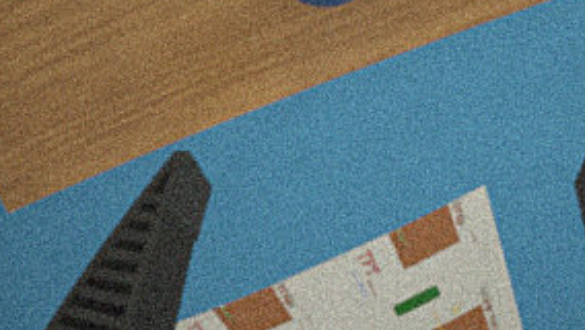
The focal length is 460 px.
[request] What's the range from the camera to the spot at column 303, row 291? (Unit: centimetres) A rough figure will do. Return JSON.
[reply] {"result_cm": 31}
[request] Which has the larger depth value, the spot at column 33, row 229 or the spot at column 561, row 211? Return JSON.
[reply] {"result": "spot at column 561, row 211"}
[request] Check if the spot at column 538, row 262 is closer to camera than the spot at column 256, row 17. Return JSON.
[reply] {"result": false}
